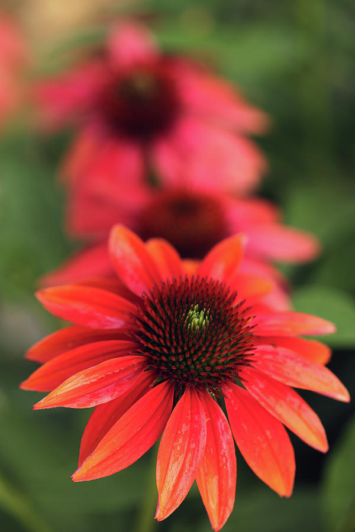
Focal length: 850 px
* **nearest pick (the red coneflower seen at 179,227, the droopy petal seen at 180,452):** The droopy petal.
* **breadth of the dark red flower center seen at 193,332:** 3.2 cm.
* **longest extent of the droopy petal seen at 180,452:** 3.2 cm.
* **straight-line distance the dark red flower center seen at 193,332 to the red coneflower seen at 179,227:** 8.7 cm.
